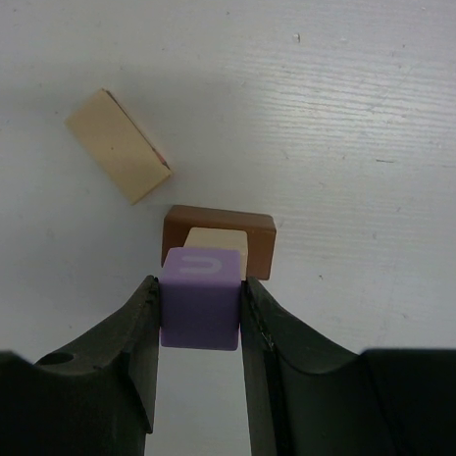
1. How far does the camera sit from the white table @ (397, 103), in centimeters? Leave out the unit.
20.6
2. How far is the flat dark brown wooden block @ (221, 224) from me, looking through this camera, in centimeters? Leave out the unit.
20.4
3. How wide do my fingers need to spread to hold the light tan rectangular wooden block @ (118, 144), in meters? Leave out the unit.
0.030
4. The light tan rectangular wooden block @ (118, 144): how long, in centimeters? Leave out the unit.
6.0
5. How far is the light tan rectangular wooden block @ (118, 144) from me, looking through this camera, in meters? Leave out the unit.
0.210
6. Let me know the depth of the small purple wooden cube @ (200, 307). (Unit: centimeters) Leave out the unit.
13.5
